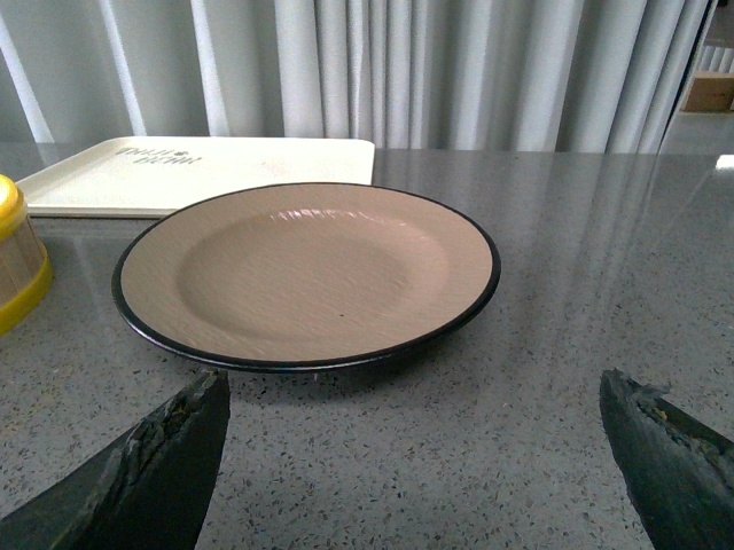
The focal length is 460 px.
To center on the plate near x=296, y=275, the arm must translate left.
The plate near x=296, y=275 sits 12.3 inches from the camera.
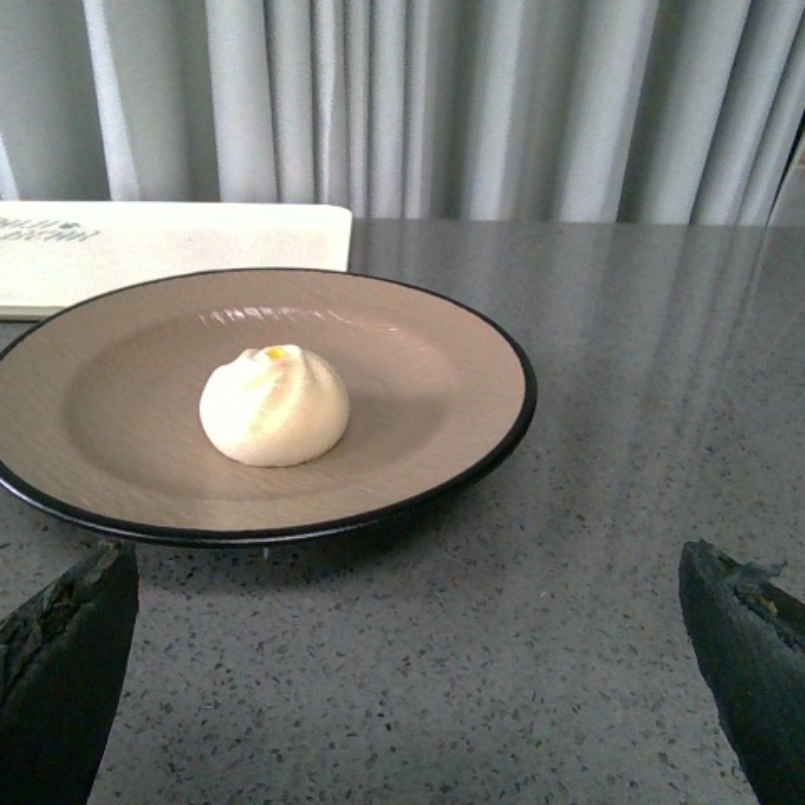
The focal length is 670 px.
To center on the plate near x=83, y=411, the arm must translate left.
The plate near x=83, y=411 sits 11.1 inches from the camera.
